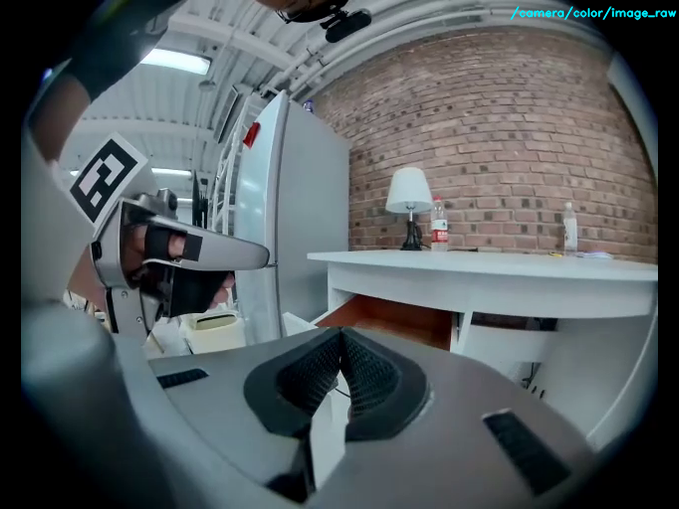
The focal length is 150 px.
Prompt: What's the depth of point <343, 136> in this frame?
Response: 99.7 centimetres

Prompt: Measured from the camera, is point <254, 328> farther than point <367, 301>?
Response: yes

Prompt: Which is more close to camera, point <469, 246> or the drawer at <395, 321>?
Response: the drawer at <395, 321>

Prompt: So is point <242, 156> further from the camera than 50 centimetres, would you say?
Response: yes

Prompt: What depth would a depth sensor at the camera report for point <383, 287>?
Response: 29.3 centimetres

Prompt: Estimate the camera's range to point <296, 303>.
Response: 64.6 centimetres

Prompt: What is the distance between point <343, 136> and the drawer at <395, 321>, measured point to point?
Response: 126.3 centimetres

